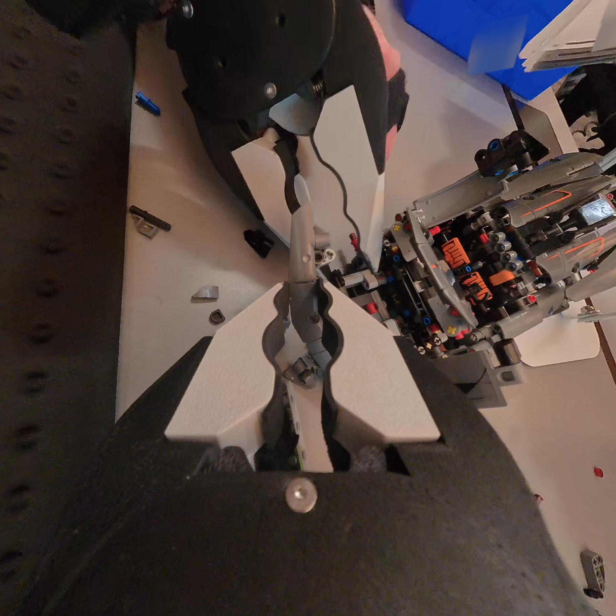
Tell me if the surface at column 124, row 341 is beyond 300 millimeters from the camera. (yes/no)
No
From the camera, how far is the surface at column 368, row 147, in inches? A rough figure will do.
Roughly 5 inches from the viewpoint.
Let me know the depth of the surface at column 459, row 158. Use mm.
I'd say 331 millimeters.
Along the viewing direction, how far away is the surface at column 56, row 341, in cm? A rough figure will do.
It's about 12 centimeters away.
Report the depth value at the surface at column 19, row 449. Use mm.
105 millimeters, roughly.
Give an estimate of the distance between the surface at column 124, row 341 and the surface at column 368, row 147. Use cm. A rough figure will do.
The distance is about 16 centimeters.
